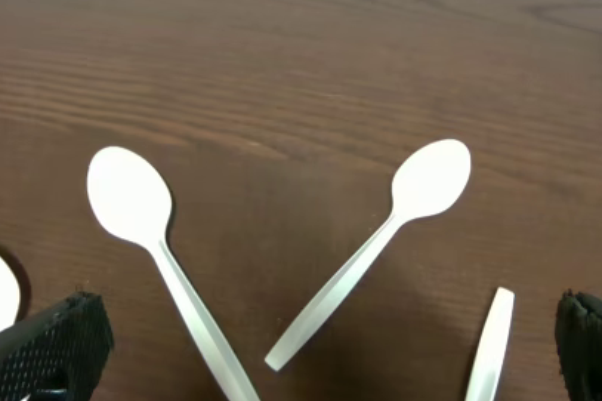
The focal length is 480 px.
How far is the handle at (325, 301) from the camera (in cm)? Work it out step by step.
True span ≈ 10.1 cm
Edges: (269, 366), (399, 217)
Span in pixels = √((399 - 269)² + (366 - 217)²) = 198 px
Depth = focal length × true span / span in pixels = 480 × 10.1 / 198 = 24.5 cm
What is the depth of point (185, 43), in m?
0.378
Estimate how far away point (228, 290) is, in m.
0.228
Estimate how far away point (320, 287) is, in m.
0.234
